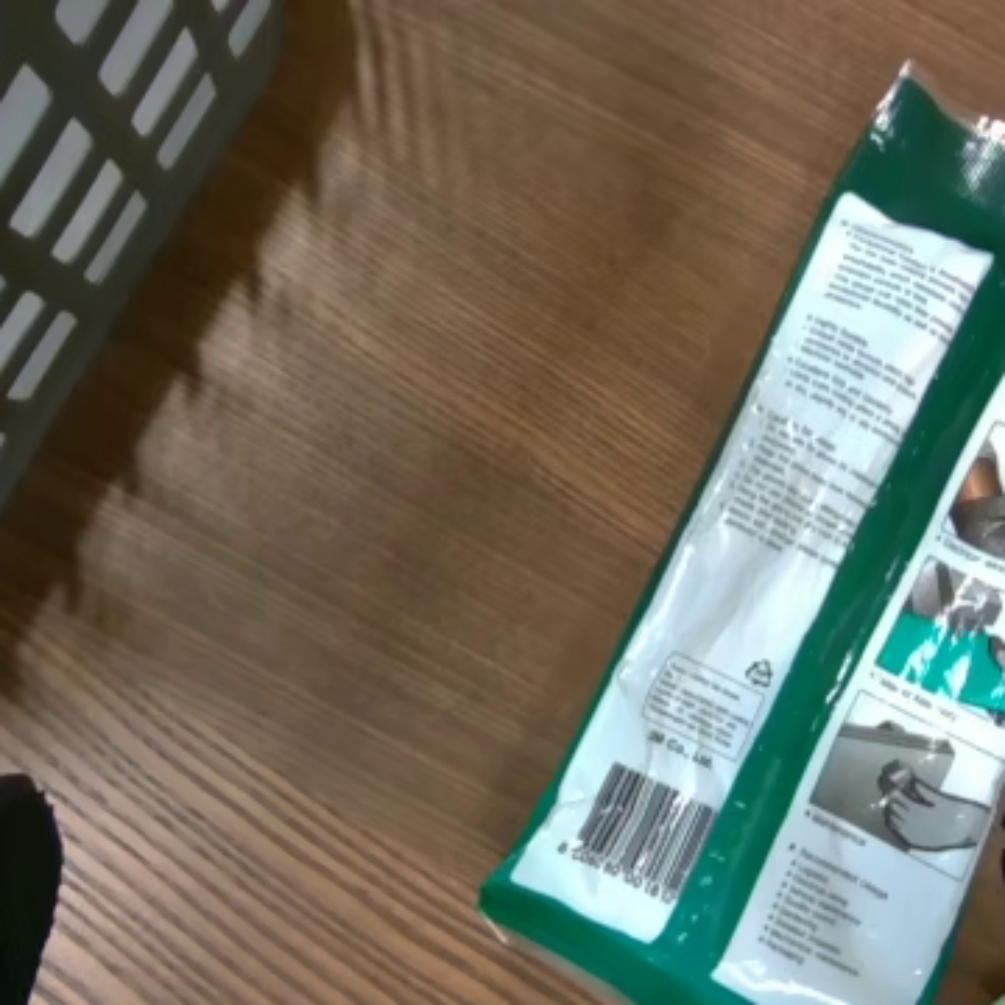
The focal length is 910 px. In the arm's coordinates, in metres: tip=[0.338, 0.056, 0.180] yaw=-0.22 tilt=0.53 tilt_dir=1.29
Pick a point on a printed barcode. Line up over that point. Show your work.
Printed barcode: pixel (646, 827)
Going straight down, the gripper lands at: (510, 657)
Offset right in the image ≈ 0.041 m
Offset up in the image ≈ -0.048 m
Image right, in the arm's axes = (cos(yaw), sin(yaw)) = (cos(-0.22), sin(-0.22)) = (0.976, -0.218)
Image up, in the arm's axes = (-sin(yaw), cos(yaw)) = (0.218, 0.976)
Move = offset right × image right + offset up × image up = 0.041 × (0.976, -0.218) + (-0.048) × (0.218, 0.976) = (0.030, -0.056) m
New position = tip + move = (0.338, 0.056) + (0.030, -0.056) = (0.368, 0.000) m
Length of the move = √(0.030² + (-0.056)²) = 0.064 m
Lined up already (within 0.02 m)? 0.064 ≥ 0.02, so no
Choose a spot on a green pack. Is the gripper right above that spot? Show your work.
Green pack: pixel (738, 866)
Going straight down, the gripper lands at: (510, 657)
Offset right in the image ≈ 0.069 m
Offset up in the image ≈ -0.060 m
Image right, in the arm's axes = (cos(yaw), sin(yaw)) = (cos(-0.22), sin(-0.22)) = (0.976, -0.218)
Image up, in the arm's axes = (-sin(yaw), cos(yaw)) = (0.218, 0.976)
Move = offset right × image right + offset up × image up = 0.069 × (0.976, -0.218) + (-0.060) × (0.218, 0.976) = (0.054, -0.074) m
New position = tip + move = (0.338, 0.056) + (0.054, -0.074) = (0.392, -0.018) m
Length of the move = √(0.054² + (-0.074)²) = 0.092 m
Lined up (within 0.02 m)? 0.092 ≥ 0.02, so no
